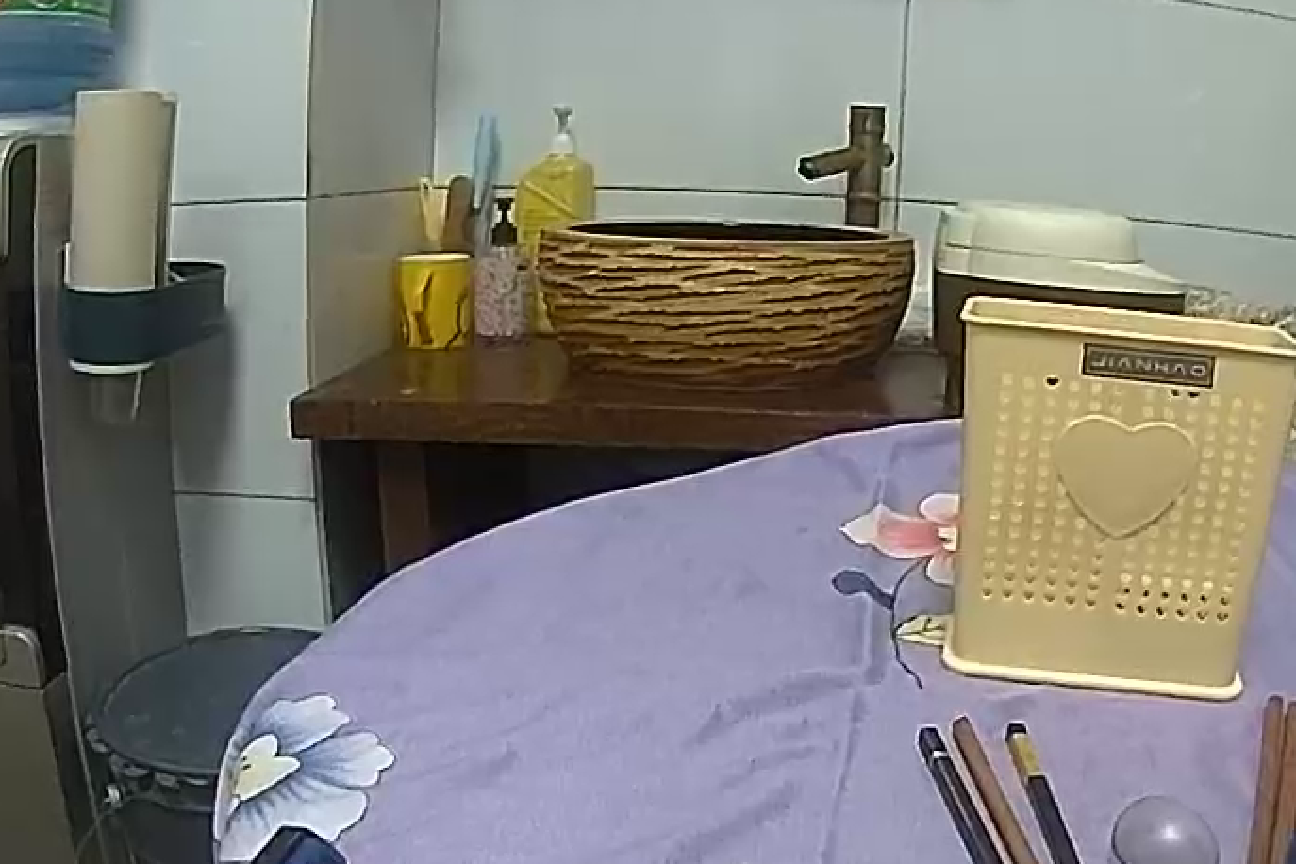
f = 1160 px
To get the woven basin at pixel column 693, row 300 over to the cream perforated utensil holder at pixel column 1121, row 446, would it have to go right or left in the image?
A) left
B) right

B

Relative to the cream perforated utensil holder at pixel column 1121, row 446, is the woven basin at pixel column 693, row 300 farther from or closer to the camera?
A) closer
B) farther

B

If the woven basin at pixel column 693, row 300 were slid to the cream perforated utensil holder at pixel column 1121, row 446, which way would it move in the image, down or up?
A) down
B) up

A

